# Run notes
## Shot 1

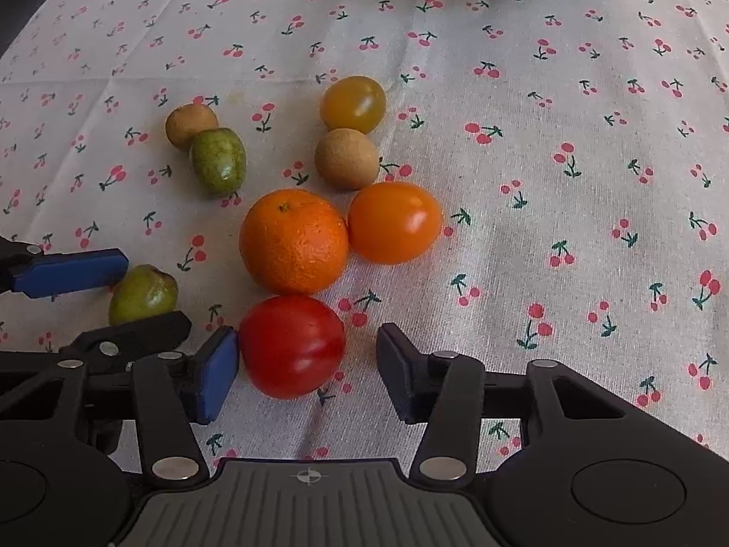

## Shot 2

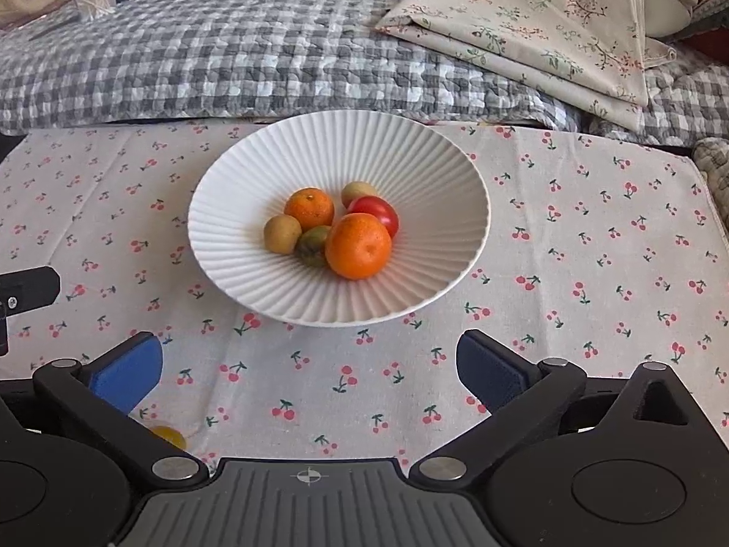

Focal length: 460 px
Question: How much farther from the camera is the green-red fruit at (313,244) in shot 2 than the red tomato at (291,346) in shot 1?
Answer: 17.6 cm

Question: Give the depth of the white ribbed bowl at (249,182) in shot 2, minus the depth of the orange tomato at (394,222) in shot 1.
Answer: 19.5 cm

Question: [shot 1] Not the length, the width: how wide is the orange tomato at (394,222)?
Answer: 3.7 cm

